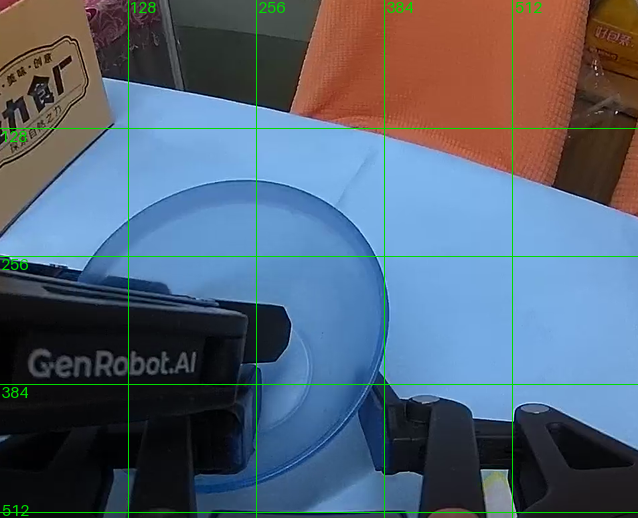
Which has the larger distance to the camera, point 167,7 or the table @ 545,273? I think point 167,7.
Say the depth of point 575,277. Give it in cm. That's 20.4 centimeters.
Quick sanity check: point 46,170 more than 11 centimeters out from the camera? yes
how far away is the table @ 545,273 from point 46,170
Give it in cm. They're about 26.8 centimeters apart.
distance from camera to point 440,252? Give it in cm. It's 21.6 centimeters away.
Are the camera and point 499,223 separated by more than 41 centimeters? no
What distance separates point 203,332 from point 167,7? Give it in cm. About 161.3 centimeters apart.
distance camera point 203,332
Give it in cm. About 8.2 centimeters.
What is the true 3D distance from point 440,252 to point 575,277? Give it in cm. Estimated: 6.4 centimeters.
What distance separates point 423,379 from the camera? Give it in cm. Approximately 17.5 centimeters.
